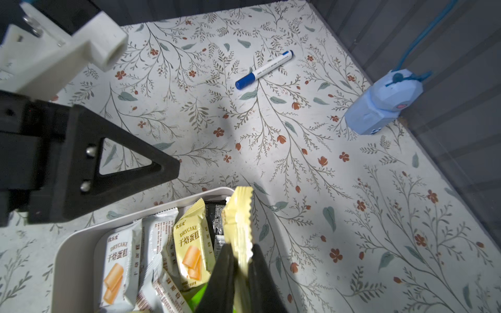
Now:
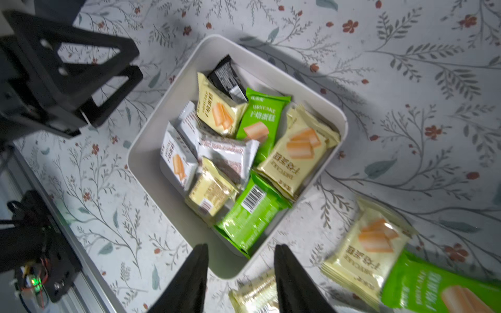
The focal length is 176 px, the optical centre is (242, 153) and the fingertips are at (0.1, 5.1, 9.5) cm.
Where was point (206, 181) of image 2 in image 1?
out of view
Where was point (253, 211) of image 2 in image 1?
out of view
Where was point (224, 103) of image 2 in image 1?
[203, 255]
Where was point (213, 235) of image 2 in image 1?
out of view
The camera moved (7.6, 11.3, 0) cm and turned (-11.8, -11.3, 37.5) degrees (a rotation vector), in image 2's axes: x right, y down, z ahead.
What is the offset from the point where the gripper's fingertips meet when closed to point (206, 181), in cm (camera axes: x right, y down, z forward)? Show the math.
Same point in image 1: out of view, so can't triangulate
Depth by eye ~ 19.4 cm
Right of the camera ~ -4.0 cm
Down from the camera ~ 2.9 cm
Offset = (right, down, depth) - fingertips = (-4.0, 2.9, 19.4) - (0.1, 5.1, 9.5) = (-4.1, -2.2, 9.9) cm
Is that point where the fingertips would close? no
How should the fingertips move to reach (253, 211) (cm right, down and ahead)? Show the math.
Same point in image 1: out of view, so can't triangulate
Depth by eye ~ 18.2 cm
Right of the camera ~ 1.1 cm
Down from the camera ~ 5.6 cm
Offset = (right, down, depth) - fingertips = (1.1, 5.6, 18.2) - (0.1, 5.1, 9.5) = (1.0, 0.5, 8.7) cm
Is that point where the fingertips would close? no
